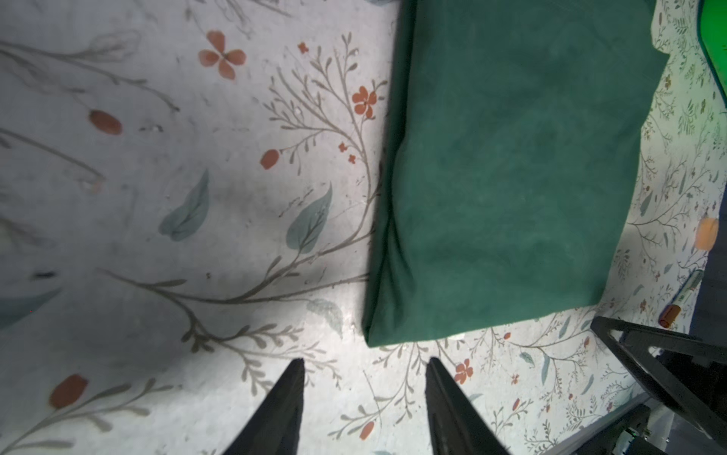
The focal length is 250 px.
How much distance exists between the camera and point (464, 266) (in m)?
0.143

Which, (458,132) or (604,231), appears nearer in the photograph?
(458,132)

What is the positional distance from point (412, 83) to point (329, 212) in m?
0.067

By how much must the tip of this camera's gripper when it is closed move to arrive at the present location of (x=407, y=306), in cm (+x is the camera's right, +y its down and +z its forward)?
(2.3, -1.4, 3.2)

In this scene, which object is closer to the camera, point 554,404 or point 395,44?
point 395,44

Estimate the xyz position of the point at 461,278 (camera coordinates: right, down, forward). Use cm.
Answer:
(5.5, 2.7, 14.3)

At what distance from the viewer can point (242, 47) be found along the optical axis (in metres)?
0.094

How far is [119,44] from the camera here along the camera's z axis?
0.260ft

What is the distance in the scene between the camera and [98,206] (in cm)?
8.2

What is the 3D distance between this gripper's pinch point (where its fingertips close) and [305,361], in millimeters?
42

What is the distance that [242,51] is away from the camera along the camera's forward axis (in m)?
0.094

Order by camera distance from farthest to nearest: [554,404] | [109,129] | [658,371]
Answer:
[554,404], [658,371], [109,129]

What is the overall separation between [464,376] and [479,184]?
128mm

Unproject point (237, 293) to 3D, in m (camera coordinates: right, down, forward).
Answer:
(-0.052, 0.025, 0.105)

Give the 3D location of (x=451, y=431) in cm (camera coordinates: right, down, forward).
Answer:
(2.3, 5.1, 6.8)

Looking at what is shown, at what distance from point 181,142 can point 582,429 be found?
18.13 inches

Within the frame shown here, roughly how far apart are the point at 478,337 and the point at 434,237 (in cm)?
9.4

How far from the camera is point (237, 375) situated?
0.110m

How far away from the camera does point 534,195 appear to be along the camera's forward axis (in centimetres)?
16.1

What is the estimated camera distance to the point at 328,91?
0.361 ft

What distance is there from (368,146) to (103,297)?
114mm

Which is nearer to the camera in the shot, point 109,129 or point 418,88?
point 109,129

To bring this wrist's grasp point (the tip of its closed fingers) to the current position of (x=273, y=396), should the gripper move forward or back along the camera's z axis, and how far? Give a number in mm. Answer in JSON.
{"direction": "back", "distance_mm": 20}

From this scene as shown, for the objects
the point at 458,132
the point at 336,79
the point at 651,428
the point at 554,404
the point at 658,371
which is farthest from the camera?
the point at 651,428

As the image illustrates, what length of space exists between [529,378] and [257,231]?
25.8 centimetres

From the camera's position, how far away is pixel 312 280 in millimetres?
120

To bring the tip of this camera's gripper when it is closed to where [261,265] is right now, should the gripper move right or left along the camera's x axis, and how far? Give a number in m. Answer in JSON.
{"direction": "left", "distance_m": 0.043}
